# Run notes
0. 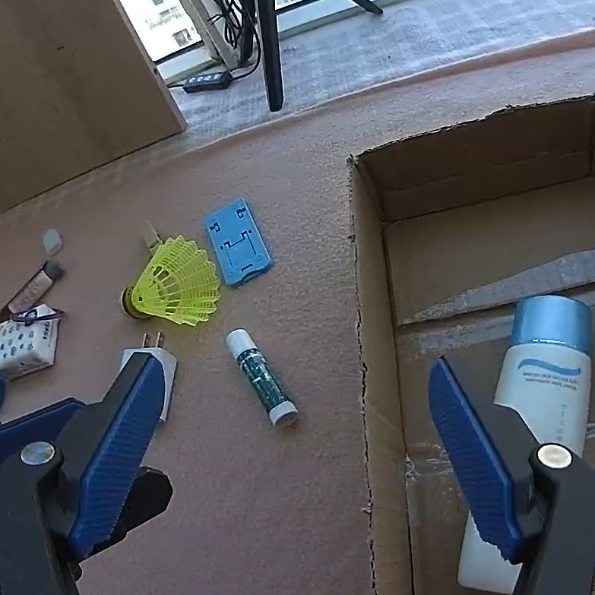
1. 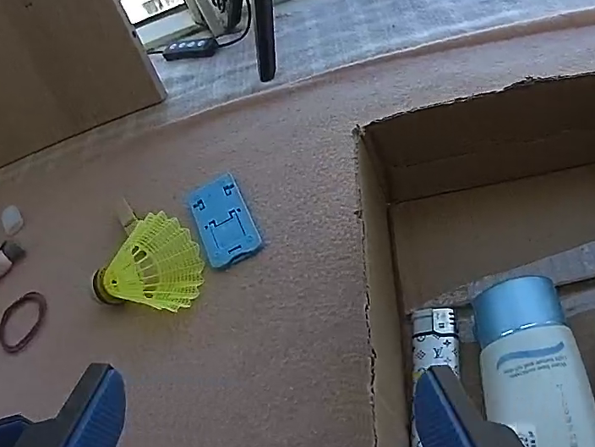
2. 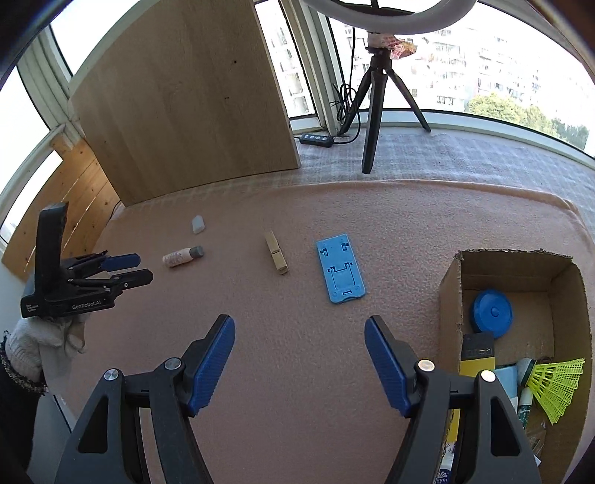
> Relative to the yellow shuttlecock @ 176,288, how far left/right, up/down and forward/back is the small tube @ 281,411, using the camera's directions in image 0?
Right by 7.3 cm, down by 6.1 cm, back by 6.7 cm.
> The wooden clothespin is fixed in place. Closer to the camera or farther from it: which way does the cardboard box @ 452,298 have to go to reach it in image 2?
Farther.
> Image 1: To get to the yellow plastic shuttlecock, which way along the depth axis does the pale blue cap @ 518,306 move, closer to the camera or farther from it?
Farther.
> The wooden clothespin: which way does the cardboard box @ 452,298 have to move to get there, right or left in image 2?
Left.
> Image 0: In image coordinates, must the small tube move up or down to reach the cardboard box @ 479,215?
Up.
